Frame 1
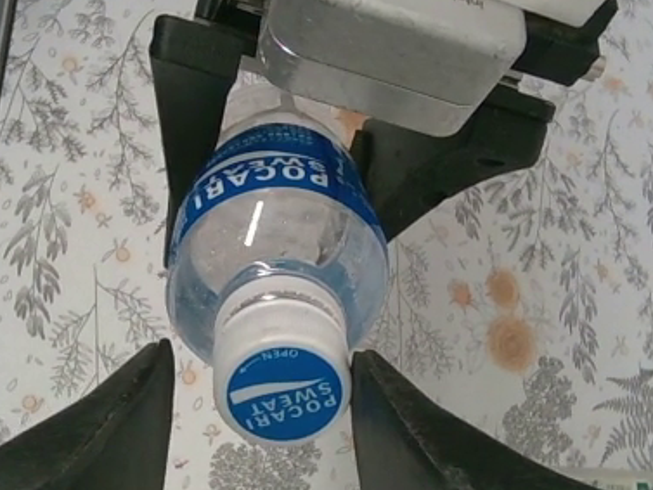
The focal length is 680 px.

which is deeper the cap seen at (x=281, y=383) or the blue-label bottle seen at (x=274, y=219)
the blue-label bottle
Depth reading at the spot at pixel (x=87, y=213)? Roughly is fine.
0.43 m
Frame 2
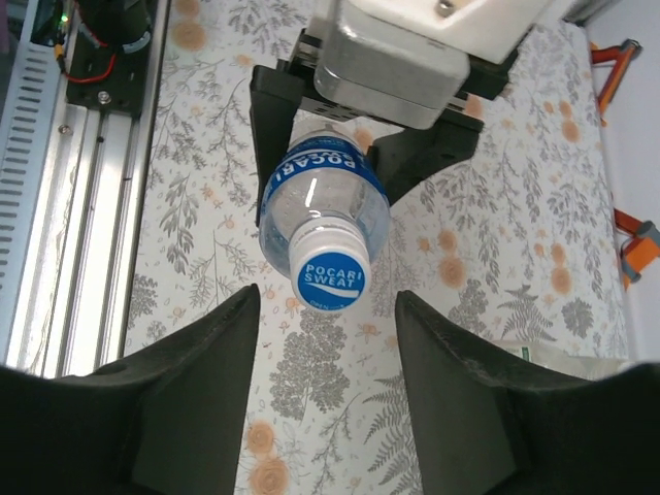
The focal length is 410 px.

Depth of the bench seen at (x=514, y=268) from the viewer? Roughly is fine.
0.57 m
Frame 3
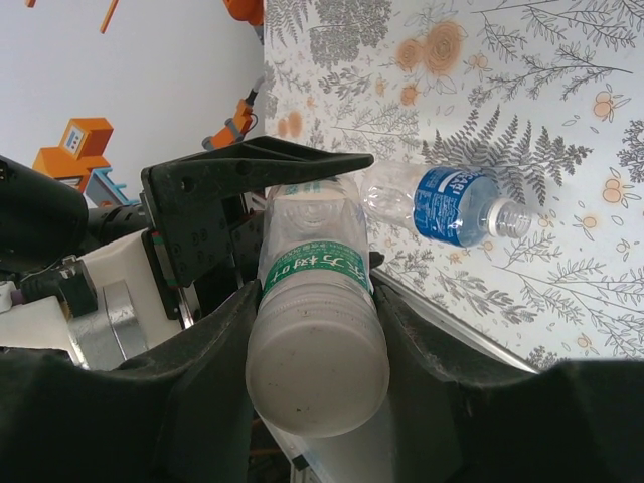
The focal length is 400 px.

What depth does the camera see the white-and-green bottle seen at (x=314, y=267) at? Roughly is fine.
0.13 m
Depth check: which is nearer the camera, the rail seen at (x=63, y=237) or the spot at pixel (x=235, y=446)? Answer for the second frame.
the spot at pixel (x=235, y=446)
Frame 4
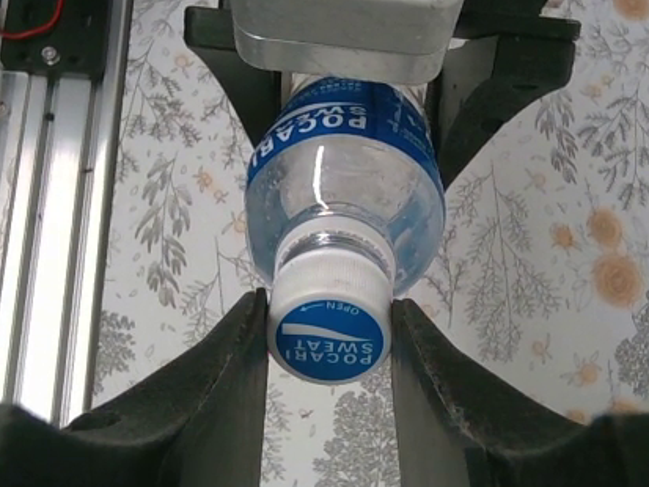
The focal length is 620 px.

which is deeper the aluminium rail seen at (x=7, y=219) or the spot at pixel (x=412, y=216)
the aluminium rail seen at (x=7, y=219)
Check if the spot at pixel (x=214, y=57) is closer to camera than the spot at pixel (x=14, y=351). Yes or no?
yes
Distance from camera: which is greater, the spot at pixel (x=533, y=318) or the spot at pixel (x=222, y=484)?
the spot at pixel (x=533, y=318)
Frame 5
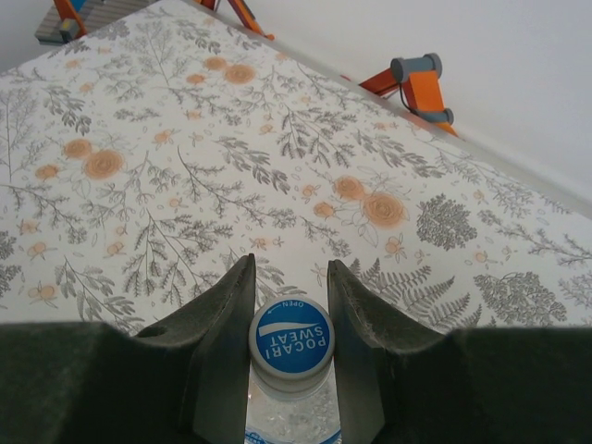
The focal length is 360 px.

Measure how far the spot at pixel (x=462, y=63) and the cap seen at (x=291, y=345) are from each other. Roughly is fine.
0.38 m
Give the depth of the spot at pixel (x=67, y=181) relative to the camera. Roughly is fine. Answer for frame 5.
0.37 m
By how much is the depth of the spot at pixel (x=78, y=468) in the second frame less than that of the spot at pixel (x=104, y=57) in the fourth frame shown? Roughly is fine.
0.40 m
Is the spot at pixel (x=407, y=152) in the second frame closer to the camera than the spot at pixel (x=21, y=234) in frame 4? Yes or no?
yes
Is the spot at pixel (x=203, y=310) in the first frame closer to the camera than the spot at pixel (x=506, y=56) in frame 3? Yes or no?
yes
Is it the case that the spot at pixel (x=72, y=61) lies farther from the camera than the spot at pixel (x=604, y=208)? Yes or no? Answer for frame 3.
yes
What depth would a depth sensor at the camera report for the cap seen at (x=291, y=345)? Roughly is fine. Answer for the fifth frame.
0.12 m
